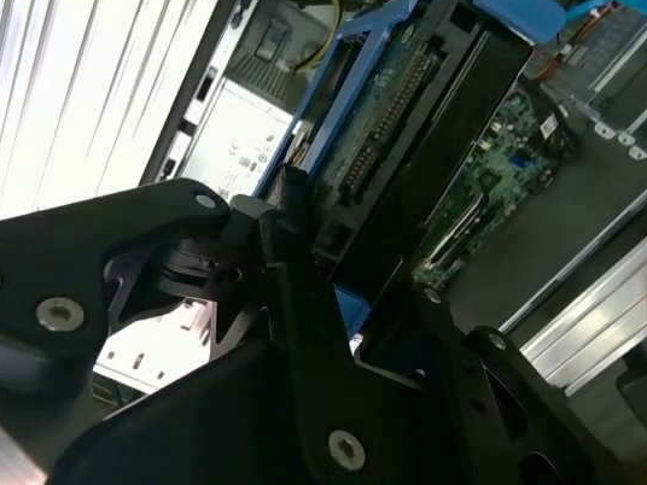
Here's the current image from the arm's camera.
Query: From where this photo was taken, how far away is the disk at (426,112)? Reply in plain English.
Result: The disk at (426,112) lies at roughly 0.113 m from the camera.
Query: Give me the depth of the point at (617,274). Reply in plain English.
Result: The range from the camera to the point at (617,274) is 0.606 m.
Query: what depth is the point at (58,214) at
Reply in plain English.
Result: The distance between the lens and the point at (58,214) is 0.084 m.
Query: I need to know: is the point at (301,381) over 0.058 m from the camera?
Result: yes
